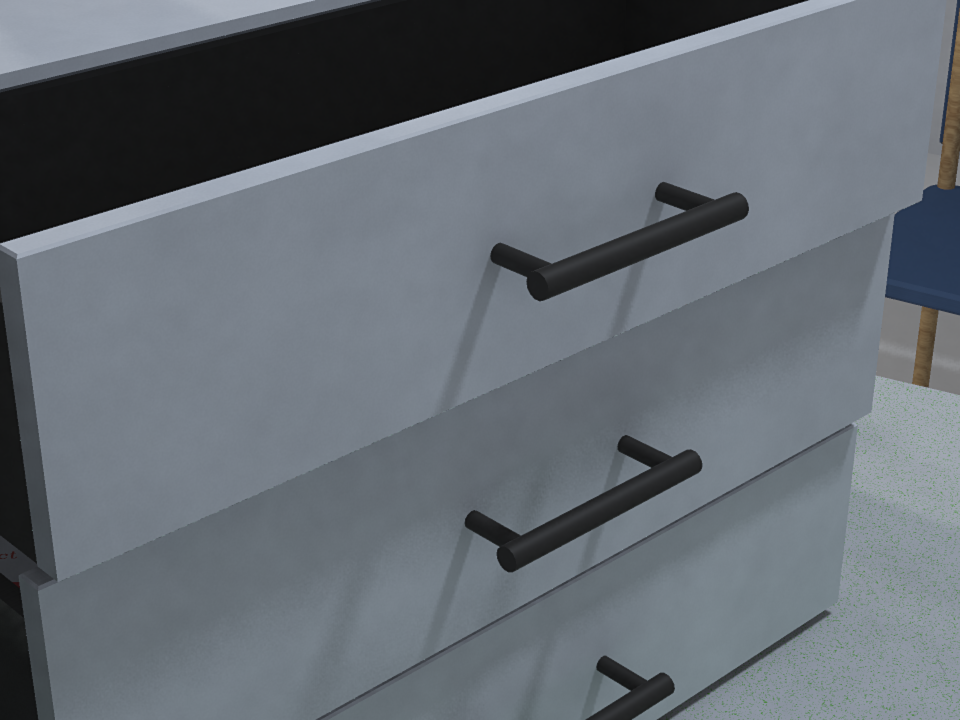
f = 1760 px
The camera sees the surface at (911, 451) at a depth of 111 cm.
The camera sees the surface at (866, 490) at a depth of 107 cm.
The camera sees the surface at (310, 31) at a depth of 78 cm.
The camera sees the surface at (65, 274) at a depth of 51 cm.
The camera sees the surface at (935, 411) at a depth of 116 cm.
The camera sees the surface at (688, 593) at a depth of 84 cm.
The scene depth at the surface at (569, 571) is 76 cm.
